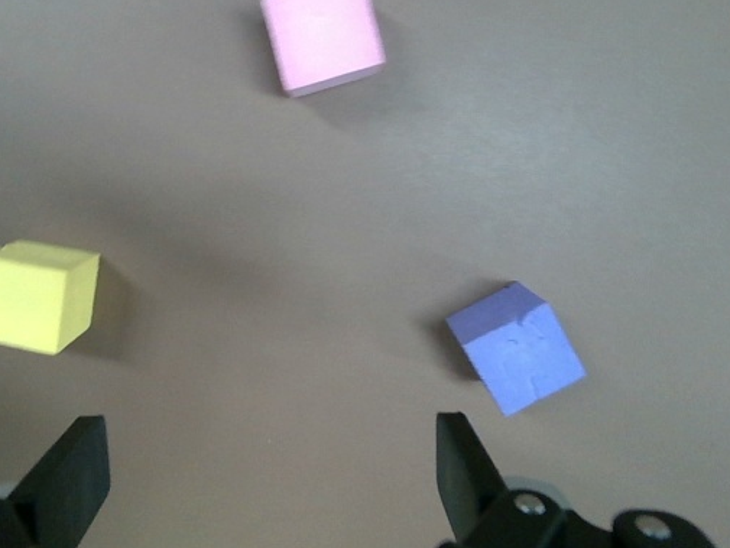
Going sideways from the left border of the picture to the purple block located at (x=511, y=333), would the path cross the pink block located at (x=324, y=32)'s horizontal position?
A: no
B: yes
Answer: B
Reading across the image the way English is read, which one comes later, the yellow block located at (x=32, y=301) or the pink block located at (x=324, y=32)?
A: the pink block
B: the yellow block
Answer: A
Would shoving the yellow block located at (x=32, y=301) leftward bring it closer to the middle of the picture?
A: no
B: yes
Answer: A
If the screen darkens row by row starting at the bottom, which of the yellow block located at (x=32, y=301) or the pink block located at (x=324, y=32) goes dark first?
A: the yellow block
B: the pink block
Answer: A
